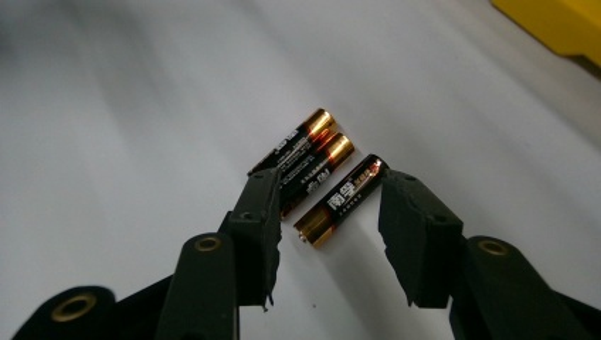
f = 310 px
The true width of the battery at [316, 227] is 0.5 inches.
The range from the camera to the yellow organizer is 6.0 inches.
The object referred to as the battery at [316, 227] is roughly 2.0 inches long.
